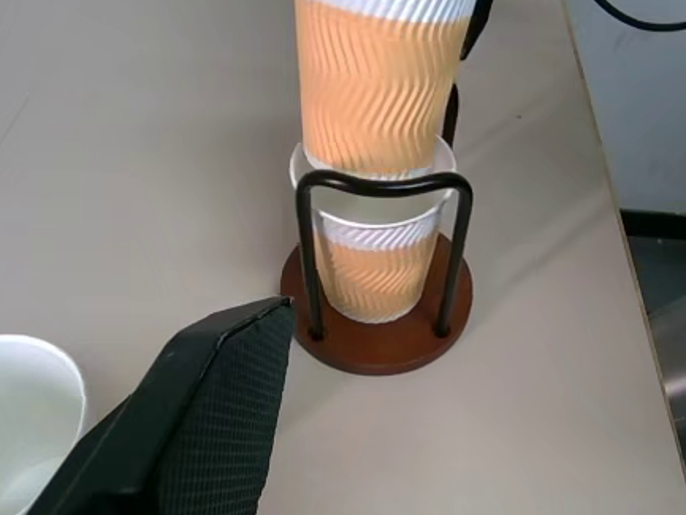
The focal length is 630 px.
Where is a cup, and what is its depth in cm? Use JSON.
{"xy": [382, 15], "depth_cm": 19.5}
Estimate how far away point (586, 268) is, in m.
0.37
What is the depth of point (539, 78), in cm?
46.5
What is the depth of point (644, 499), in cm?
29.0
